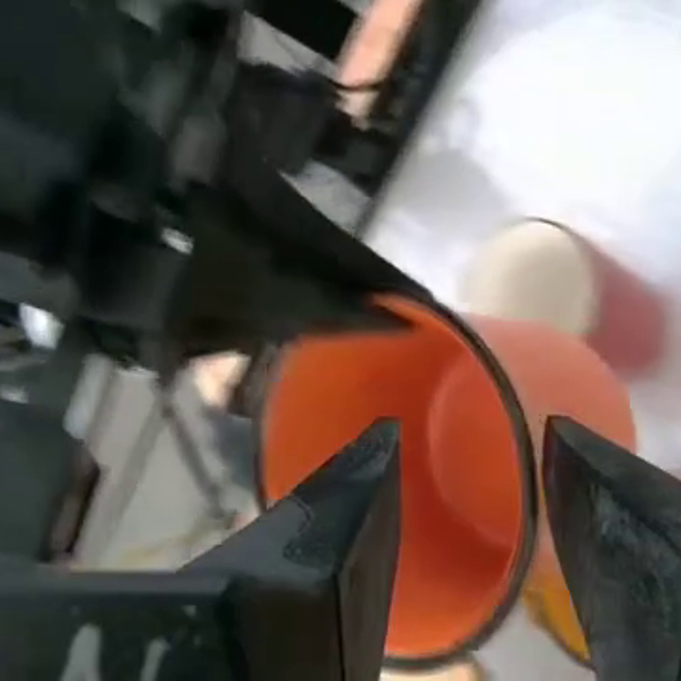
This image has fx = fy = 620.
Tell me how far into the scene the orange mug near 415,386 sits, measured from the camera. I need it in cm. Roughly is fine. 23
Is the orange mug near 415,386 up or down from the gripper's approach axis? down
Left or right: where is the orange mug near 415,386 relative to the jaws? left
